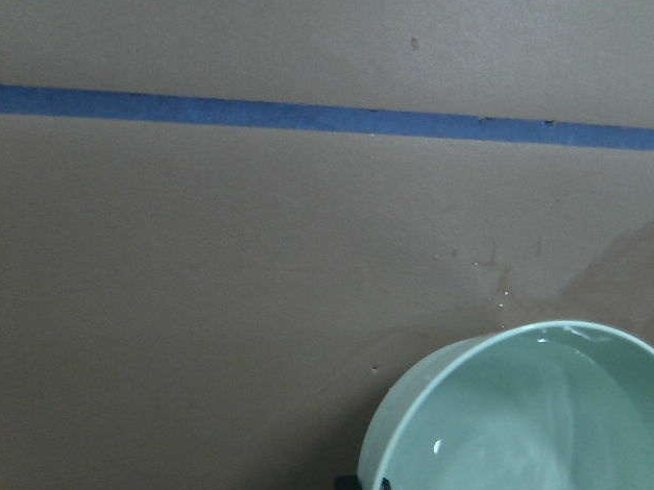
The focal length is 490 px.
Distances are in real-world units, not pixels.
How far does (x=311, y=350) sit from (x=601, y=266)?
128mm

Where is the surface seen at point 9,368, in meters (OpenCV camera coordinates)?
(-0.105, 0.041, 0.160)

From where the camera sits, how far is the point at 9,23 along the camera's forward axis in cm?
16.3

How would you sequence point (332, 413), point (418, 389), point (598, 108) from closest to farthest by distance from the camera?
1. point (418, 389)
2. point (332, 413)
3. point (598, 108)

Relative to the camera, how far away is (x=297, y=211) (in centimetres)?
18.0

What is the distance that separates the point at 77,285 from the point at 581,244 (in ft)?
0.641

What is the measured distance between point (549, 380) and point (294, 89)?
0.148 metres

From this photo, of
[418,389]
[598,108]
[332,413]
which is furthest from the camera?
[598,108]

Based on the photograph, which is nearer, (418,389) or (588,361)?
(418,389)

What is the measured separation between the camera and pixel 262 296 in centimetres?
17.7

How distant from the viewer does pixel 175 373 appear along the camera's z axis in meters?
0.170

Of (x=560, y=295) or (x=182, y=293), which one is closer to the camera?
(x=182, y=293)

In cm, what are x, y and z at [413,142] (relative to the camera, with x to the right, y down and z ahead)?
(3.4, -4.0, 19.0)

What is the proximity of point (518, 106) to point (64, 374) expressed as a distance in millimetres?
198

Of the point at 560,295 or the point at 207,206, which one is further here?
the point at 560,295

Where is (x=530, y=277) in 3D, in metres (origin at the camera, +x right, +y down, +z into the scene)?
(0.083, 0.013, 0.197)

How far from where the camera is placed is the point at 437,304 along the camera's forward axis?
189mm

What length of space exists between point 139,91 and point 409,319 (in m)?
0.129

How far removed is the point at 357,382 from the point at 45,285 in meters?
0.114

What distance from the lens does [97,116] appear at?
0.551ft

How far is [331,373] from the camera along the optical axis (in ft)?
0.592

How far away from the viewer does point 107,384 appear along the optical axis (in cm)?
16.6

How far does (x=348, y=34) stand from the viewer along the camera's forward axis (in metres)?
0.186
